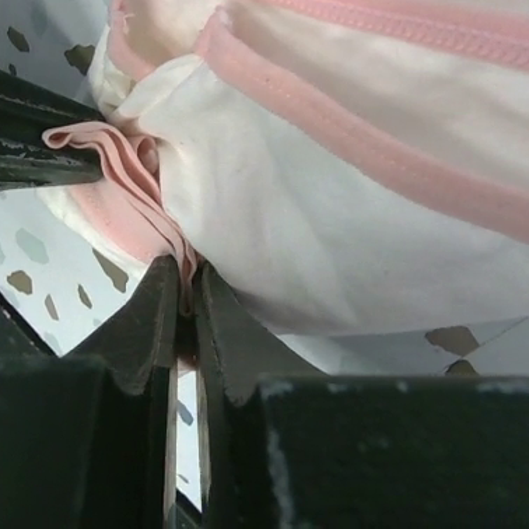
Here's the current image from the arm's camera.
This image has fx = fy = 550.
To reach the pale pink underwear located at x=121, y=206, the hand has to go left.
Along the tool axis, the pale pink underwear located at x=121, y=206 sits beyond the tool tip by 12 mm.
